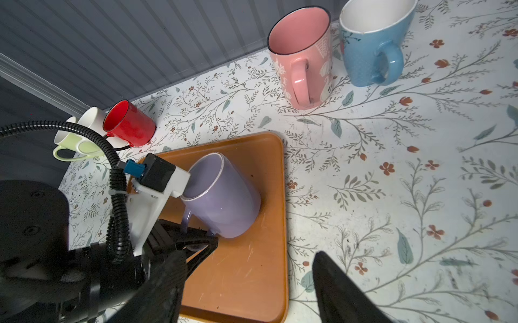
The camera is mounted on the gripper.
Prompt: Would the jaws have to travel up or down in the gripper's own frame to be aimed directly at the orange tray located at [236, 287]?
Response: down

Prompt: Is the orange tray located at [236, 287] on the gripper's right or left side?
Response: left

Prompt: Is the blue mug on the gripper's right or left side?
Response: right

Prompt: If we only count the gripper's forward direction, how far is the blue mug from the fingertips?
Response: 26.1 centimetres

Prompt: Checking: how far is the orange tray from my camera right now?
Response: 25.6 centimetres

